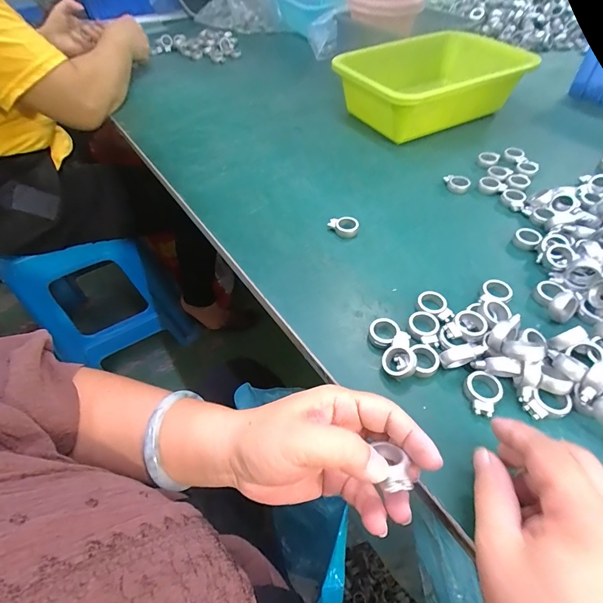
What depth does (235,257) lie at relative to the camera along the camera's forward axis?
14.74 inches

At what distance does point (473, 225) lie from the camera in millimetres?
401

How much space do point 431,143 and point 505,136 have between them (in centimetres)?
11.4

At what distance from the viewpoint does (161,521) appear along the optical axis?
0.194 m

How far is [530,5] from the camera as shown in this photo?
751 mm

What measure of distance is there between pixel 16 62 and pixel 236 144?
11.72 inches

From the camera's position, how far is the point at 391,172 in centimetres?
47.6

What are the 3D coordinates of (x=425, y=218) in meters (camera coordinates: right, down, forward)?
(0.146, -0.097, 0.407)

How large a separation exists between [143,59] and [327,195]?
59.7cm

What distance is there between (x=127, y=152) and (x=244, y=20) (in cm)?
50.2

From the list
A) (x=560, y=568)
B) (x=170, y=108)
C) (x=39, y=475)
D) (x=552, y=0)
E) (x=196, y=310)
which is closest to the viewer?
(x=560, y=568)

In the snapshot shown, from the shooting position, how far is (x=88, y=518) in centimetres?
17.0

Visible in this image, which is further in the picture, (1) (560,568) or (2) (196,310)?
(2) (196,310)

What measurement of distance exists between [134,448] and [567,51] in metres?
1.044

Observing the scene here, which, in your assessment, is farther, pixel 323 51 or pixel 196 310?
pixel 196 310

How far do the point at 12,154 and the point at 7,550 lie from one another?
72.5 centimetres

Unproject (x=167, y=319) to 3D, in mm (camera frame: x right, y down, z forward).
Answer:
(-406, 55, 1051)

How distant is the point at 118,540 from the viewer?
16.9 centimetres

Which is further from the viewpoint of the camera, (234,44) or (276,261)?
(234,44)

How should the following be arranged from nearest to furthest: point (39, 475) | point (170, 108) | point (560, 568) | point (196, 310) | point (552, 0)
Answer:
1. point (560, 568)
2. point (39, 475)
3. point (170, 108)
4. point (552, 0)
5. point (196, 310)

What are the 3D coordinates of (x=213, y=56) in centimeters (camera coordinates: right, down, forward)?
(-19.8, -55.6, 78.7)

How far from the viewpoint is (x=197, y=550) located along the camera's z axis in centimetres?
19.5

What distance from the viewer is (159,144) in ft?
1.654
